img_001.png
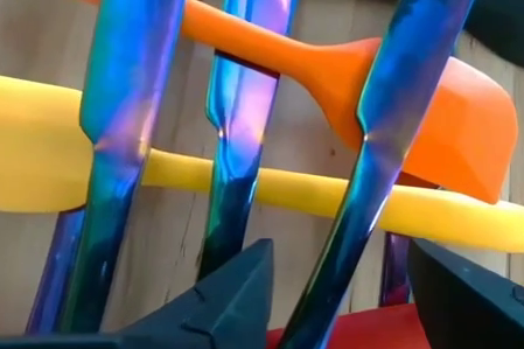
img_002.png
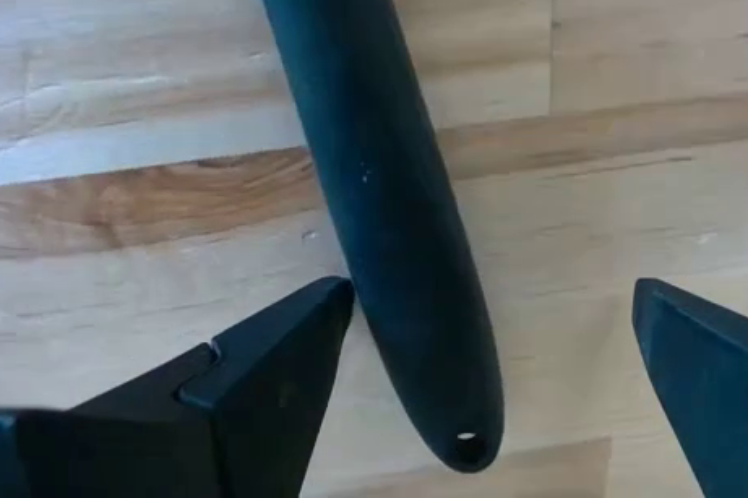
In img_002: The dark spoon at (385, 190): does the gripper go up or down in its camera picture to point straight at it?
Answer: up
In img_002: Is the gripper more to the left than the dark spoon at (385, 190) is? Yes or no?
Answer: No
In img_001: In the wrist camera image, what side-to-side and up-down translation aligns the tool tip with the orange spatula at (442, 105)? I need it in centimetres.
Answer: right by 3.0, up by 3.8
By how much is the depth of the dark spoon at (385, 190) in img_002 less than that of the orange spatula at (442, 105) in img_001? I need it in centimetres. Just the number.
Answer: 2.3
